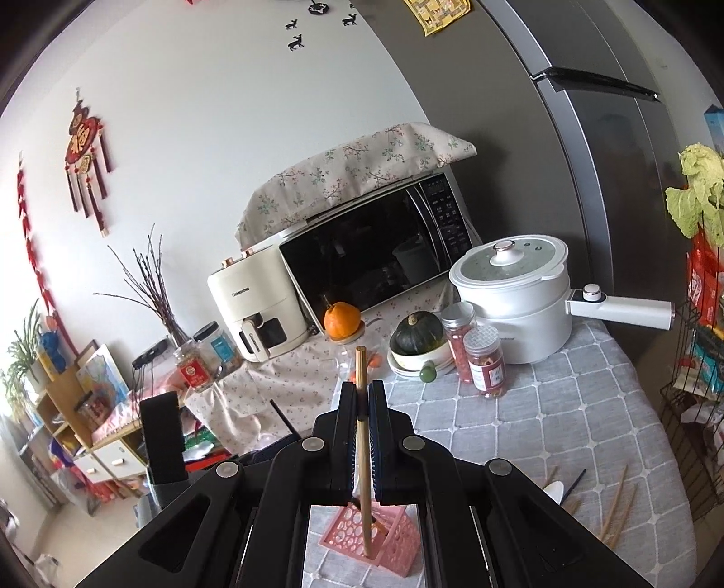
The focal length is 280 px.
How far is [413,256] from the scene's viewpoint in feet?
2.163

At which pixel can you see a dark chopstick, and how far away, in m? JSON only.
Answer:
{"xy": [575, 482], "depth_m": 0.222}

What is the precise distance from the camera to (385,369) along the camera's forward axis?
2.074 feet

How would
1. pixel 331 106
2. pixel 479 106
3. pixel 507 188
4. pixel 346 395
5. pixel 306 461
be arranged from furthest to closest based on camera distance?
pixel 331 106
pixel 507 188
pixel 479 106
pixel 346 395
pixel 306 461

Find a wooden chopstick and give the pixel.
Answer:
(362, 452)

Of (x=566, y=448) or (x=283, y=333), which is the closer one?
(x=566, y=448)

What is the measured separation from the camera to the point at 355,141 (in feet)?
1.746

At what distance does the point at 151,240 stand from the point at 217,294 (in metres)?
0.481

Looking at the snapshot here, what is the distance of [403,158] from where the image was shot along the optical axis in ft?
1.796

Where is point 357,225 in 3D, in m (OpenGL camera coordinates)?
(-0.014, 0.213, -0.612)

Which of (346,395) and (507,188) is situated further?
(507,188)

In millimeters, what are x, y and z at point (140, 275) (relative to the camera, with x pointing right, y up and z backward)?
(-886, 170, -836)

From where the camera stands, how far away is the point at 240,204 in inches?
32.65

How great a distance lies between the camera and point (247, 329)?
65.6 centimetres

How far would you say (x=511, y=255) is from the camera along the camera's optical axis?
426mm

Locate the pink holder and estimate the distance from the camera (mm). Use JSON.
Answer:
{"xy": [398, 550], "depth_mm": 215}

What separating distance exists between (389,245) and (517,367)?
1.288 feet

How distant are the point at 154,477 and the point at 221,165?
0.983m

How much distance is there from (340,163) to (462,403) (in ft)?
1.775

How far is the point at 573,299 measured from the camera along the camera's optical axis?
1.202ft

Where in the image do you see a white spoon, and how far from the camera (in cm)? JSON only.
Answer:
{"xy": [554, 491], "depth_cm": 21.9}
